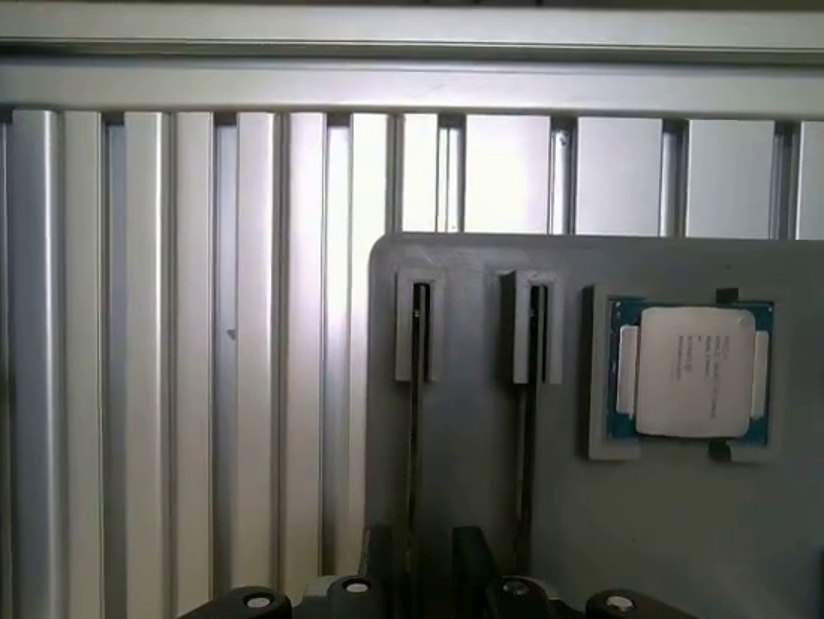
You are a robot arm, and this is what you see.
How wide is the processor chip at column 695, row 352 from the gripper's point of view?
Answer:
0.038 m
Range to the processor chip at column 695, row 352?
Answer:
0.188 m
